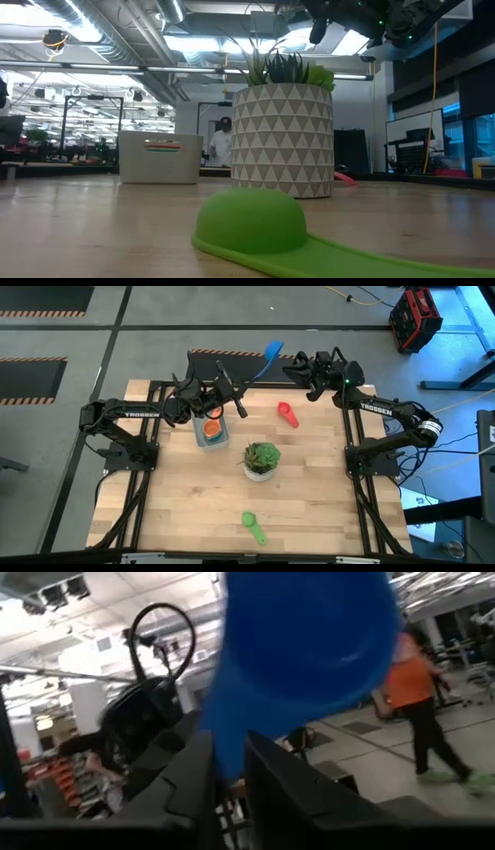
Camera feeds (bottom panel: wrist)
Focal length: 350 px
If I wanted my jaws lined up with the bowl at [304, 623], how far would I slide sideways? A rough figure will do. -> 3 centimetres to the right.
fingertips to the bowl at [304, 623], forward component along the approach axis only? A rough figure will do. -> Approx. 4 centimetres.
